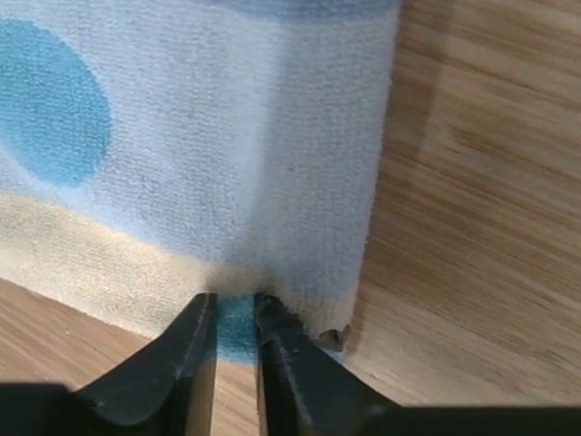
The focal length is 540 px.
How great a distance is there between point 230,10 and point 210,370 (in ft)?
0.275

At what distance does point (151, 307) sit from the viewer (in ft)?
0.530

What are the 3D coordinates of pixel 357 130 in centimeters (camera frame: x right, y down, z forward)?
(1.4, -1.9, 11.8)

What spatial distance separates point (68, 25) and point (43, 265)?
0.079 m

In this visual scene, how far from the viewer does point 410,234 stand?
127mm

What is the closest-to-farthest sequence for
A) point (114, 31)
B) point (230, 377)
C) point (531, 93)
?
1. point (531, 93)
2. point (114, 31)
3. point (230, 377)

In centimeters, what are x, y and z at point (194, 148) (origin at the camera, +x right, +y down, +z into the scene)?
(-2.4, -1.7, 13.2)

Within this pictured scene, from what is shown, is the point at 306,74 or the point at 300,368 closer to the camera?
the point at 300,368

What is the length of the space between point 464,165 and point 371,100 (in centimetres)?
2.3

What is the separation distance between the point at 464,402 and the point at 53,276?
0.130 meters

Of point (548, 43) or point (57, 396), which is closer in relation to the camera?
point (57, 396)

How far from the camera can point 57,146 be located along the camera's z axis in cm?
14.7

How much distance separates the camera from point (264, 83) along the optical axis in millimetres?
119

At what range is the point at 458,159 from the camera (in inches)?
4.55

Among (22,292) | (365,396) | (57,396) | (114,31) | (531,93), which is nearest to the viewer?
(57,396)

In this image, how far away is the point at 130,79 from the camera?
0.431ft

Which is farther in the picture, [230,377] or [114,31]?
[230,377]

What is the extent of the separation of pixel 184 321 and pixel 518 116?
0.260 ft

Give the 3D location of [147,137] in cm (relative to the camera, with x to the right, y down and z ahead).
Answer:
(-3.6, -2.0, 13.6)

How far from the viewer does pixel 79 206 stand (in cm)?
15.5

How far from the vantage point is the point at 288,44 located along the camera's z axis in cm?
11.3

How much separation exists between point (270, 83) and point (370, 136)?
0.024m

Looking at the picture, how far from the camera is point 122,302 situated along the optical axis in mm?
166
